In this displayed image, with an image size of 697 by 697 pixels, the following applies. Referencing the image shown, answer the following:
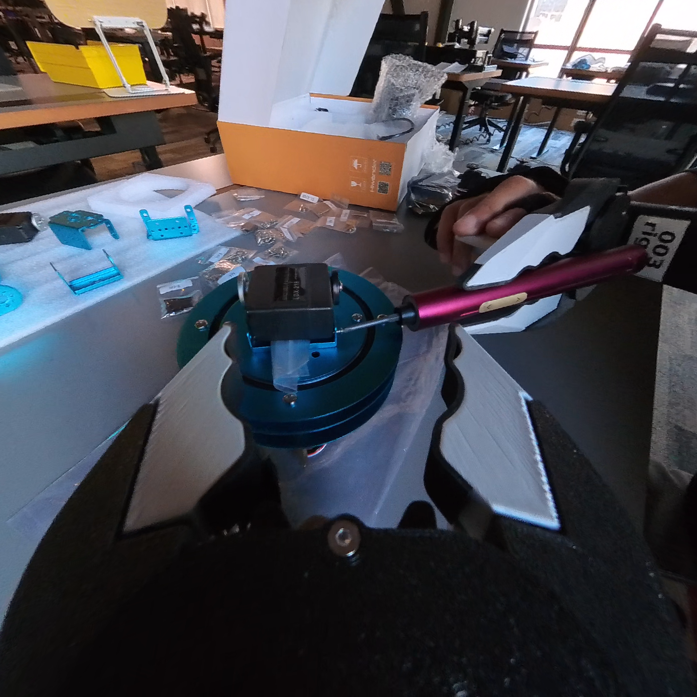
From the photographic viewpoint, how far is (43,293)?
27.9 cm

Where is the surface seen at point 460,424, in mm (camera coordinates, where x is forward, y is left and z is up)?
(79, -30, -20)

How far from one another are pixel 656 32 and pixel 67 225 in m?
2.245

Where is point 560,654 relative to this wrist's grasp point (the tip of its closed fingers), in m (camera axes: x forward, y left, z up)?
(-0.113, -0.029, -0.056)

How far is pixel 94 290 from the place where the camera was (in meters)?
0.286

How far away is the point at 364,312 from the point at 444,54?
309.2 centimetres

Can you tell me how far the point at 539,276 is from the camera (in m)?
0.164

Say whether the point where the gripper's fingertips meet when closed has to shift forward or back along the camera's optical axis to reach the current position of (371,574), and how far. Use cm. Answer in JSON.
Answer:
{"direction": "back", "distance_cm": 10.6}

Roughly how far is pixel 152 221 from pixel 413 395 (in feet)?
1.141

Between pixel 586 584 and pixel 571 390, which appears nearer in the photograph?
pixel 586 584

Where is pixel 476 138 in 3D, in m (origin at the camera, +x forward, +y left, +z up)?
(3.802, -1.664, 2.731)

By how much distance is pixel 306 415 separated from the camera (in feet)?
0.409

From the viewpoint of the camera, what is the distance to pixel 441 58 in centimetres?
225.3

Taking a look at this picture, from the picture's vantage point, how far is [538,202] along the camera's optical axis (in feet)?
0.603

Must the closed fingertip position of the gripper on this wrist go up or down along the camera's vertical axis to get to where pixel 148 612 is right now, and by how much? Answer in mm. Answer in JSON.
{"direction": "down", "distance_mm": 53}

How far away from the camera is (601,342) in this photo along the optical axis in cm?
26.8

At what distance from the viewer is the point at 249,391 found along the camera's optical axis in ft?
0.430

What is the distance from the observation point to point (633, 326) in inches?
11.21

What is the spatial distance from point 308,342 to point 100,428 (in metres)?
0.165

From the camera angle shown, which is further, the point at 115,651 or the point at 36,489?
the point at 36,489

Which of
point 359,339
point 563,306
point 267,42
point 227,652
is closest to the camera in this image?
point 227,652

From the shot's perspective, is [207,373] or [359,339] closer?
[207,373]

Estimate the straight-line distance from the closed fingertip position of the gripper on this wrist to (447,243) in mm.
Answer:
154

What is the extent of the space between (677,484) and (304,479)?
1.526ft

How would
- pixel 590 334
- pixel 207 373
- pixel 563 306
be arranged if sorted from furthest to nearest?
1. pixel 590 334
2. pixel 563 306
3. pixel 207 373

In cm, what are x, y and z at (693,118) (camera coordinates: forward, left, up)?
(140.0, -165.0, 110.1)

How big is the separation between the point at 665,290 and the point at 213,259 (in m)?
2.393
